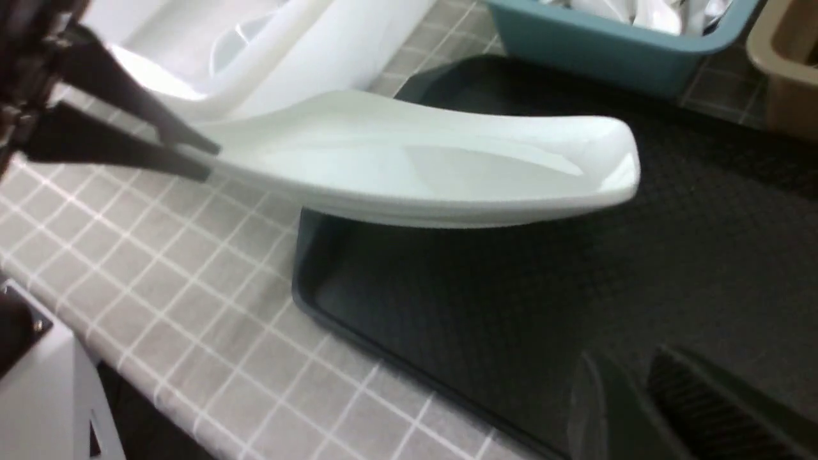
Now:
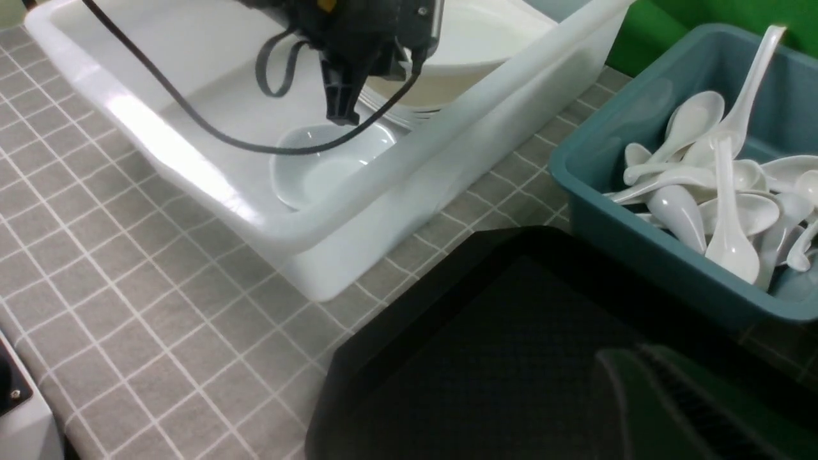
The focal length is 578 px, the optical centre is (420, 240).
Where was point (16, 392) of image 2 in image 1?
[38, 326]
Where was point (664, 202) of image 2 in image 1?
[585, 1]
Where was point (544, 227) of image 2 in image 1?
[478, 55]
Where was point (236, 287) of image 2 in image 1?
[206, 188]
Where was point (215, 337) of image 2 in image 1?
[198, 234]
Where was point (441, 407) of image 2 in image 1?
[410, 235]
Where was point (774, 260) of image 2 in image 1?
[700, 20]
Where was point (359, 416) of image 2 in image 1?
[338, 261]
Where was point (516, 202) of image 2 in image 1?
[450, 44]
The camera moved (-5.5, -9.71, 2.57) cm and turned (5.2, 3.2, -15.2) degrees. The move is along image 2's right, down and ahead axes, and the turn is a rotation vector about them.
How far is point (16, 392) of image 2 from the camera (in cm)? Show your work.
Match in image 1: (38, 326)
Lens distortion: small
Corrected for the turn = (38, 326) rotated by (-5.2, -3.2, 15.2) degrees = (-31, 271)
Shift in y = 271 - 392 = -121 px
Pixels from centre = 271 - 240 = 31 px
Depth = (focal length * move down - pixels from centre * move ahead) / shift = (578 * (-9.71) - 31 * 2.57) / (-121) = (-5612.38 - 79.67) / (-121) = -5692.05 / (-121) = 47.0 cm
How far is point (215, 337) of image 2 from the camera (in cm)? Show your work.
Match in image 1: (198, 234)
Lens distortion: small
Corrected for the turn = (198, 234) rotated by (-5.2, -3.2, 15.2) degrees = (163, 223)
Shift in y = 223 - 337 = -114 px
Pixels from centre = 223 - 240 = -17 px
Depth = (focal length * move down - pixels from centre * move ahead) / shift = (578 * (-9.71) - (-17) * 2.57) / (-114) = (-5612.38 - (-43.69)) / (-114) = -5568.69 / (-114) = 48.8 cm
